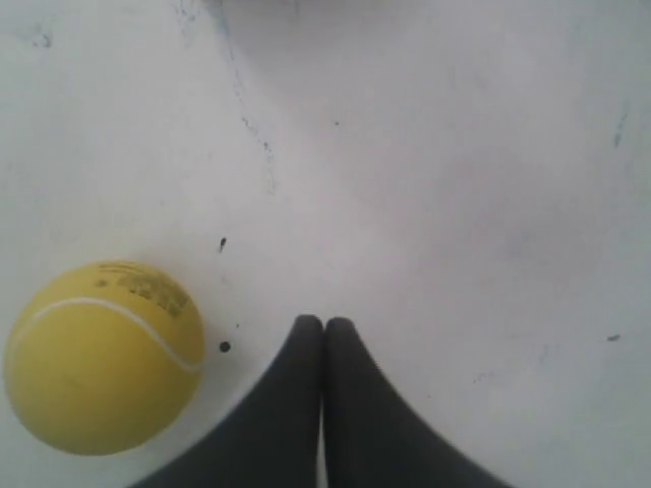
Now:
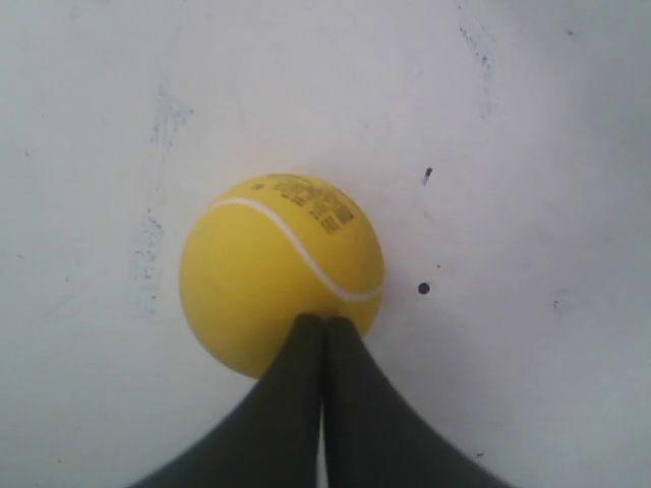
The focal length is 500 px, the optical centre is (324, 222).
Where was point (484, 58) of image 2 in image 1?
[265, 144]
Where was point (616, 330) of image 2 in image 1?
[398, 371]
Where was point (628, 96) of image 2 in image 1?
[387, 174]
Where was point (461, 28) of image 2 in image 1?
[243, 119]
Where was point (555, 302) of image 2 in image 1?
hidden
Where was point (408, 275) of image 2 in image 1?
[211, 336]
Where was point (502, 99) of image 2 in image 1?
[284, 177]
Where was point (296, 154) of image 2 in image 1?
[93, 228]
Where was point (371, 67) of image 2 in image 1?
[163, 150]
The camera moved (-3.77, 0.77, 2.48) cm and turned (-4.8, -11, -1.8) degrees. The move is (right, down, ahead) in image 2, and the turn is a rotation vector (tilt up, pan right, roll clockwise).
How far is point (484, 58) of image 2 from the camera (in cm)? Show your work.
Match in image 1: (265, 144)
Lens distortion: small
Without the rotation = (265, 144) rotated by (4.8, 11, 1.8) degrees = (364, 100)
Shift in x = 364 - 484 = -120 px
Pixels from centre = 364 - 324 = 40 px
Depth = (focal length * move right - pixels from centre * move ahead) / shift = (500 * (-3.77) - 40 * 2.48) / (-120) = (-1885 - 99.2) / (-120) = -1984.2 / (-120) = 16.5 cm
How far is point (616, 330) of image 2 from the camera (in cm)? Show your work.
Match in image 1: (398, 371)
Lens distortion: small
Without the rotation = (398, 371) rotated by (4.8, 11, 1.8) degrees = (493, 336)
Shift in x = 493 - 616 = -123 px
Pixels from centre = 493 - 324 = 169 px
Depth = (focal length * move right - pixels from centre * move ahead) / shift = (500 * (-3.77) - 169 * 2.48) / (-123) = (-1885 - 419.12) / (-123) = -2304.12 / (-123) = 18.7 cm
